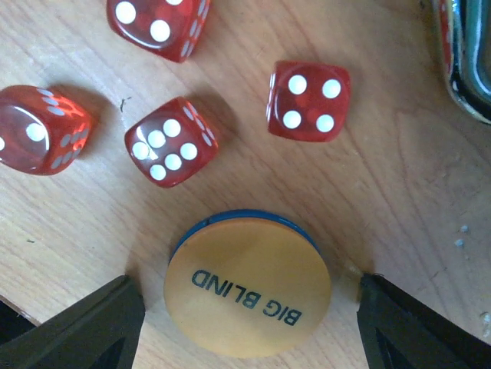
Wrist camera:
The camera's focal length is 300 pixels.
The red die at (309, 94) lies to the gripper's right.
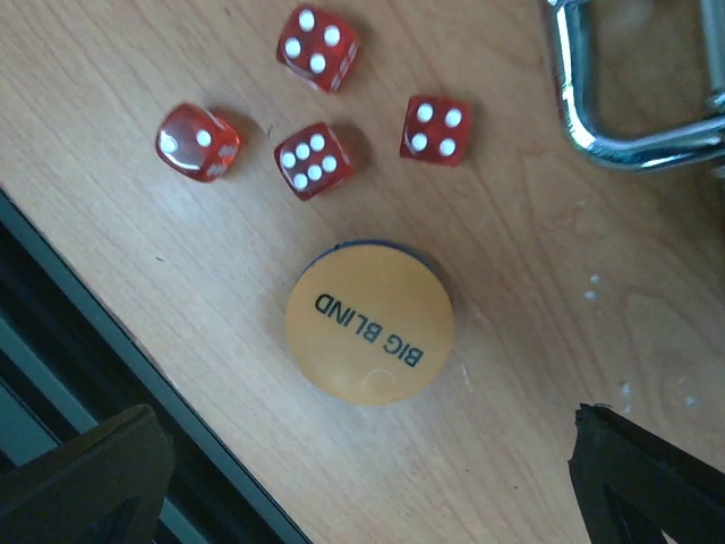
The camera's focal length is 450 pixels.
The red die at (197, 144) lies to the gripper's left.
